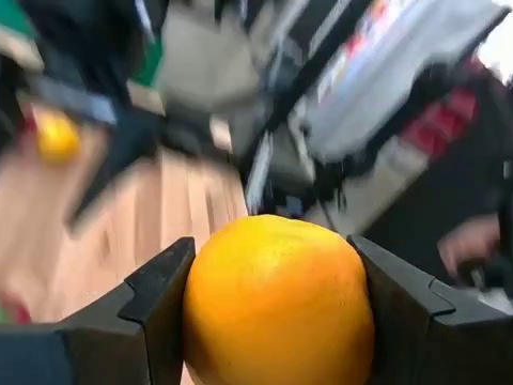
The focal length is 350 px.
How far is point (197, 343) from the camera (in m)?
0.081
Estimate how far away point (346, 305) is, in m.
0.078
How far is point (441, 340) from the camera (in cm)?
6.0
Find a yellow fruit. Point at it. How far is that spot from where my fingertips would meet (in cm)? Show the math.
Where the fingertips would meet: pixel (269, 256), depth ≈ 11.0 cm
Yellow fruit: pixel (279, 314), depth ≈ 7.4 cm
Ahead = object depth − fingertip depth = 7.4 − 11.0 = -3.6 cm
Right of the fingertips ≈ -0.1 cm
Down from the fingertips ≈ 0.7 cm
Distance = √(ahead² + right² + down²) = √((-3.6)² + (-0.1)² + 0.7²) = 3.7 cm
